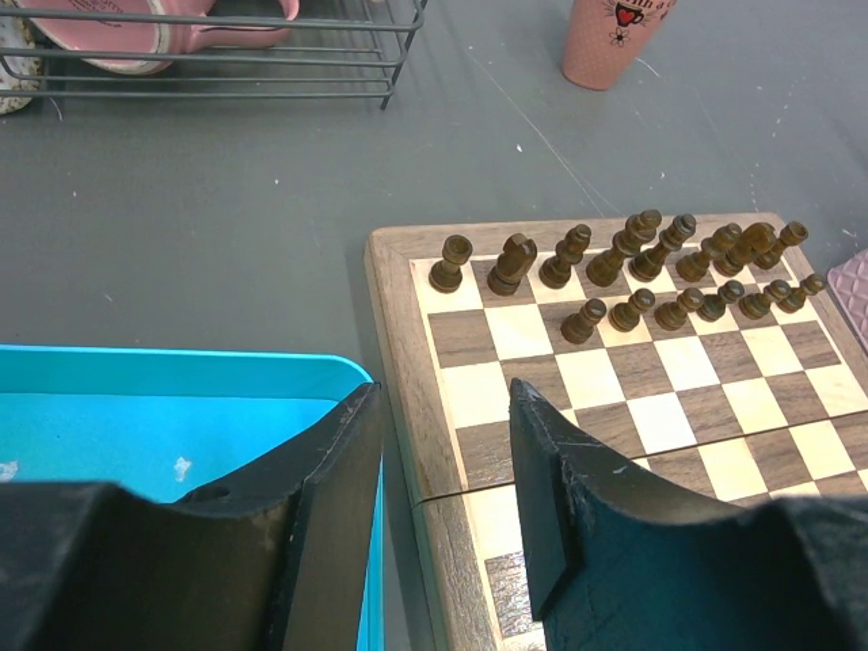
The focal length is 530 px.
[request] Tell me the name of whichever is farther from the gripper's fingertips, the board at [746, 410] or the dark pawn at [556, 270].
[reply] the board
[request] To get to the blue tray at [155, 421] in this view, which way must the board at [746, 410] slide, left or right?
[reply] left
